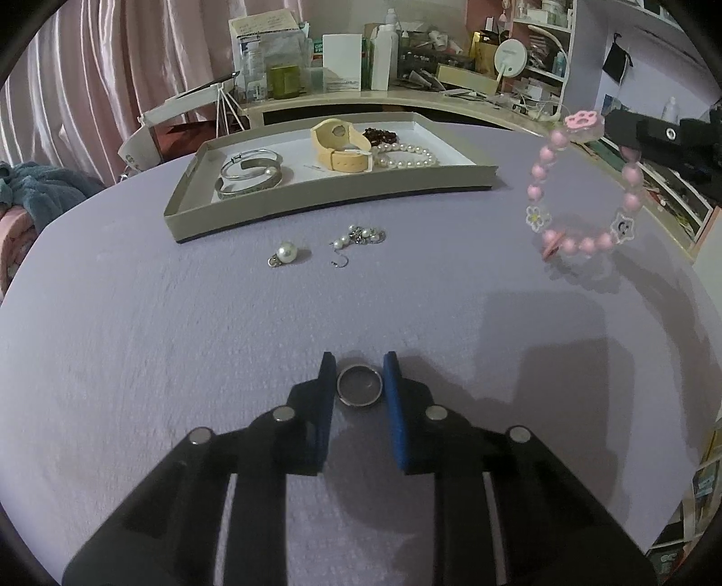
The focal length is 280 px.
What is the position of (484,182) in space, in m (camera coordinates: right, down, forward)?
(0.118, -0.106, 0.229)

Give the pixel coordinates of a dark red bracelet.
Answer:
(381, 134)

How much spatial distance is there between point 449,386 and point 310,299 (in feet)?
0.285

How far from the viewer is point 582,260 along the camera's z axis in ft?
0.594

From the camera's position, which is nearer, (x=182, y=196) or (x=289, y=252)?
(x=289, y=252)

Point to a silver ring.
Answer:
[358, 386]

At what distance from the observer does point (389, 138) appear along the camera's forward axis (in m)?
0.305

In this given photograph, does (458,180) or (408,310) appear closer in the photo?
(408,310)

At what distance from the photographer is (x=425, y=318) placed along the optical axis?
146 mm

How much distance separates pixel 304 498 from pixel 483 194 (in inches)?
10.55

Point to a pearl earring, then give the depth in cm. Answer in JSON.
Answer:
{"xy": [285, 253], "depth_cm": 16.7}

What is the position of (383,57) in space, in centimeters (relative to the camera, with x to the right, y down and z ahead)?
(6.6, -67.1, 56.8)

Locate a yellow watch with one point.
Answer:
[340, 147]

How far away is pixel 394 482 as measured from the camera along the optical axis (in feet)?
0.310

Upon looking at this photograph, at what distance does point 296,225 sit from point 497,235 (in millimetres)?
155

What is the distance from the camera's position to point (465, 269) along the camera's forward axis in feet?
0.555

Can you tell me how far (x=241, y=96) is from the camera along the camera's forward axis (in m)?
0.534

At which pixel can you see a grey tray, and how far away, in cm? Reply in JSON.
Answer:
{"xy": [316, 203], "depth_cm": 20.3}

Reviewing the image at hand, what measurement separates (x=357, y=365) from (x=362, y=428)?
29mm

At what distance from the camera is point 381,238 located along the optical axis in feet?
0.613

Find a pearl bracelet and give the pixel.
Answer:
(407, 156)

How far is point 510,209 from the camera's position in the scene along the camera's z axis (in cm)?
22.0
